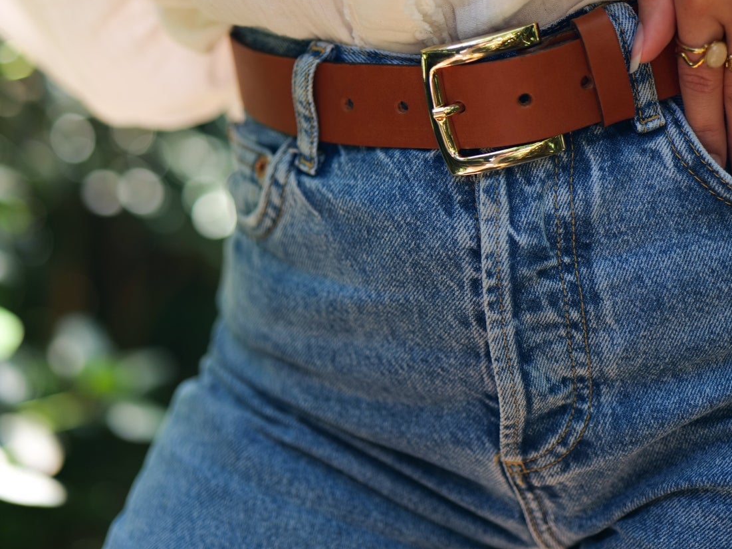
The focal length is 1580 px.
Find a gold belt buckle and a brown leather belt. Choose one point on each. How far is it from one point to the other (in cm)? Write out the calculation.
Gold belt buckle: at (457, 108), depth ≈ 63.3 cm
Brown leather belt: at (463, 93), depth ≈ 63.2 cm
Gap across the image ≈ 0.6 cm
Depth gap = 63.3 − 63.2 = 0.1 cm
Total distance = √(gap across the image² + depth gap²) = √(0.6² + 0.1²) = 0.6 cm
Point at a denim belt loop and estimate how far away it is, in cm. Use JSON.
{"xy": [641, 76], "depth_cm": 63.8}
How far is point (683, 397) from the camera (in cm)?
63.4
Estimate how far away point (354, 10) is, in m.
0.658
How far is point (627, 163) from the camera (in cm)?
63.3
